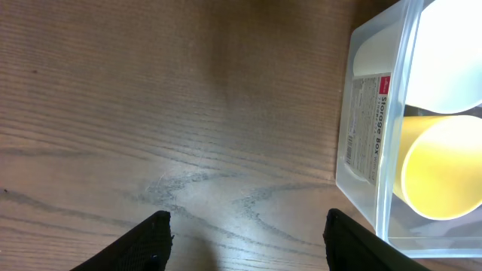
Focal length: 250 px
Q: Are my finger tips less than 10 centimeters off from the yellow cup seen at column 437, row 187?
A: No
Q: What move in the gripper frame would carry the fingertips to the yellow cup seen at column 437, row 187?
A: 15.9 centimeters right, then 5.1 centimeters down, then 8.8 centimeters forward
